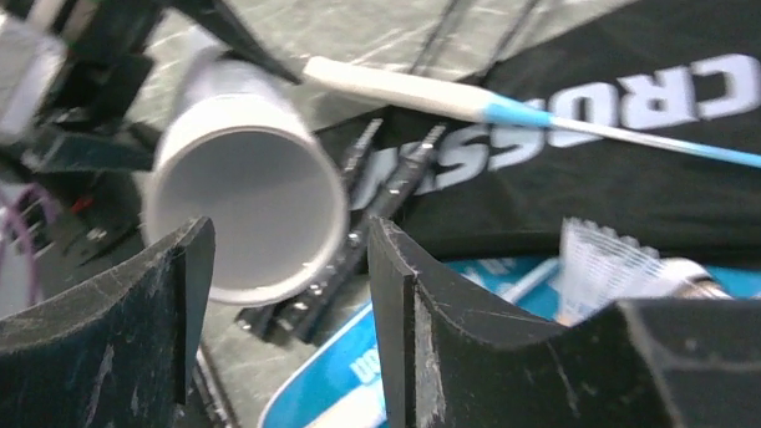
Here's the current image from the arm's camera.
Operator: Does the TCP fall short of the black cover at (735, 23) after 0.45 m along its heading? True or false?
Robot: false
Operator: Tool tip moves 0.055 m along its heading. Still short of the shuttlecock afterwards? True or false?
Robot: true
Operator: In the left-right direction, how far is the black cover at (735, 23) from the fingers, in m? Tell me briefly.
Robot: Best guess: 0.296 m to the right.
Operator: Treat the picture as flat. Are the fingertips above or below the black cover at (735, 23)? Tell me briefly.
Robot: The fingertips appear below the black cover at (735, 23) in the picture.
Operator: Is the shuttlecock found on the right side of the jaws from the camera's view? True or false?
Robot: true
